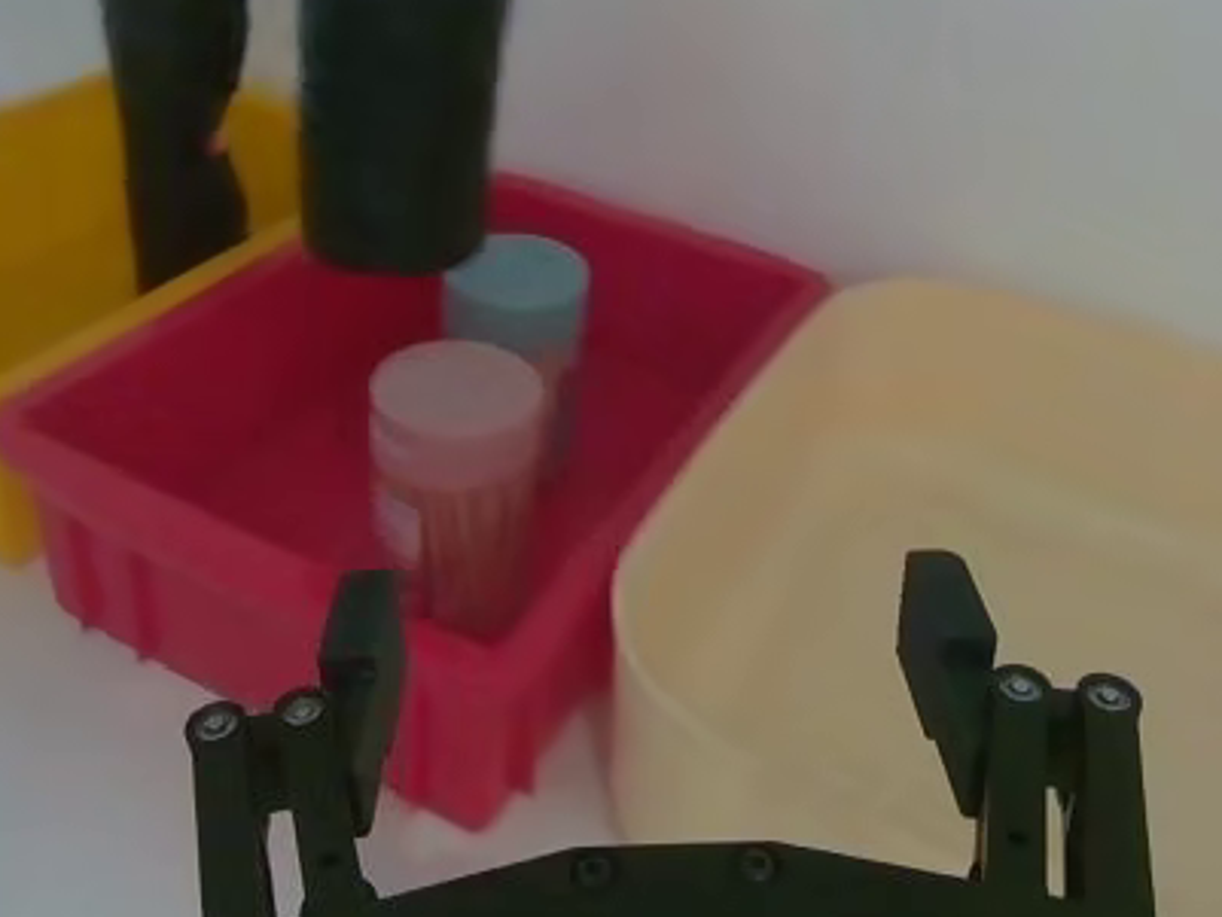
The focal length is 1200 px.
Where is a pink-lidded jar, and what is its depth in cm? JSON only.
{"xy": [455, 403], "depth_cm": 36.1}
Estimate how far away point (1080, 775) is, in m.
0.14
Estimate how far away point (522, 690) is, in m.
0.29
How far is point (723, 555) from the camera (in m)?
0.40
